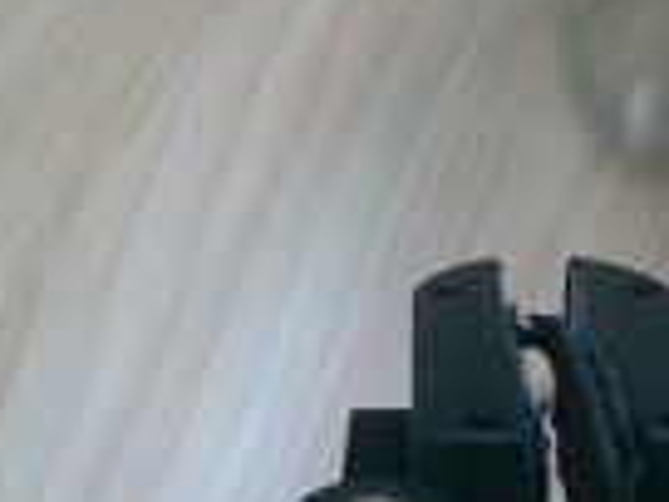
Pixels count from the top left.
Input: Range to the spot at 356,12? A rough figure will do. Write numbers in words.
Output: Two hundred sixty-six millimetres.
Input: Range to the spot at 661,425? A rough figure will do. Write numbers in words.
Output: Seventy-nine millimetres.
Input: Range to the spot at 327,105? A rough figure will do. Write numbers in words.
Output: Two hundred forty-eight millimetres.
